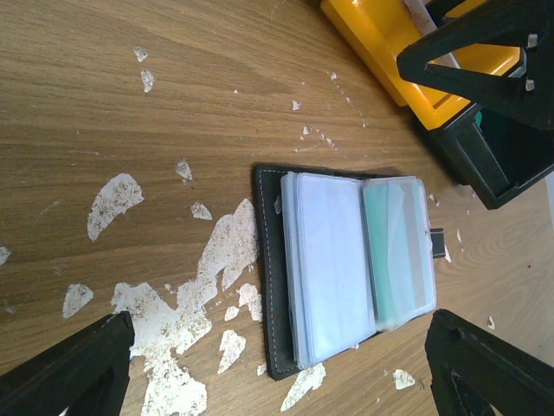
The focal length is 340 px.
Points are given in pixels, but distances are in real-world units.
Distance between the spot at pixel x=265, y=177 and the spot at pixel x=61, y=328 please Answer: 10.4 centimetres or so.
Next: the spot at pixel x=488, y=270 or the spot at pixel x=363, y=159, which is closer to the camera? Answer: The spot at pixel x=363, y=159, I think.
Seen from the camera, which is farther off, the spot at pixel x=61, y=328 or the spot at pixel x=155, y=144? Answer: I think the spot at pixel x=155, y=144.
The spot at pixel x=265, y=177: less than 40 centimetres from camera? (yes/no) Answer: yes
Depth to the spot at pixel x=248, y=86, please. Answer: Depth: 17.2 centimetres.
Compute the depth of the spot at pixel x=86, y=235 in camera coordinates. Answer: That's 11.8 centimetres.
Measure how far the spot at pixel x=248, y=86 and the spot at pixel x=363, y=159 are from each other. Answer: Looks like 9.8 centimetres.
